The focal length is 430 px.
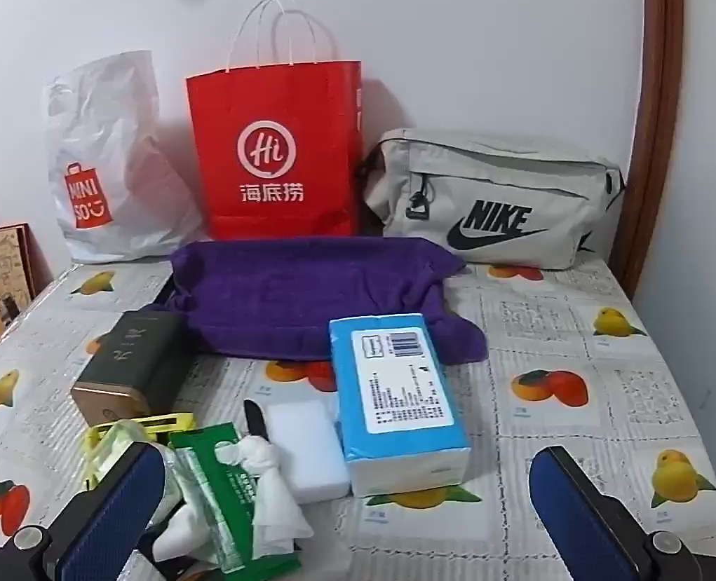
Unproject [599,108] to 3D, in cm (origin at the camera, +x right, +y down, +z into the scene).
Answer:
(40.7, -31.5, 60.2)

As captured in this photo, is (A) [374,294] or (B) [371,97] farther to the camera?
(B) [371,97]

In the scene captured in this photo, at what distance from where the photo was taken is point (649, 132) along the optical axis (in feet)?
1.88

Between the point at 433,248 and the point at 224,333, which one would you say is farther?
the point at 433,248

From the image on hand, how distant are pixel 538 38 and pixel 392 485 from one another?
660mm

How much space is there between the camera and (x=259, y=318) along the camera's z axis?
49.4cm

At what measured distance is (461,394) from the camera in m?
0.40

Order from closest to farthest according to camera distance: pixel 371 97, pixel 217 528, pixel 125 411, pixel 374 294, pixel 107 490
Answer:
pixel 107 490
pixel 217 528
pixel 125 411
pixel 374 294
pixel 371 97

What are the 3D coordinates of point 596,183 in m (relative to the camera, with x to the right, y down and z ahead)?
(0.349, -0.163, 0.554)

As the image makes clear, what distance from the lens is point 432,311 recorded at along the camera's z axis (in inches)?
18.13

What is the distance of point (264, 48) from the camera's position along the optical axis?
60.5 cm

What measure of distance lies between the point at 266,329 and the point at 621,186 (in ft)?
2.10

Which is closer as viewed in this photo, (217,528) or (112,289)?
(217,528)

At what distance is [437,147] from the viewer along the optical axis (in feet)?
1.83

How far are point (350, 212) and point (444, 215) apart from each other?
13.6 cm

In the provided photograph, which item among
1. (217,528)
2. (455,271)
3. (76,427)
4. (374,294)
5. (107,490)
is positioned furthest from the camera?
(455,271)

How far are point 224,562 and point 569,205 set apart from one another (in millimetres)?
583

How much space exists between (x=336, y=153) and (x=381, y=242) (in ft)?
0.45

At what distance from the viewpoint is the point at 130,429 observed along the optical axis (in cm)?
27.6

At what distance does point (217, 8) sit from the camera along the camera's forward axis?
1.864 feet

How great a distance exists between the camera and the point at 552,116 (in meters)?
0.62

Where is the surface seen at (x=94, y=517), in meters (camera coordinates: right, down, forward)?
(-0.053, 0.044, 0.066)

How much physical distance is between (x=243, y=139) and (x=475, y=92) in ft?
1.19
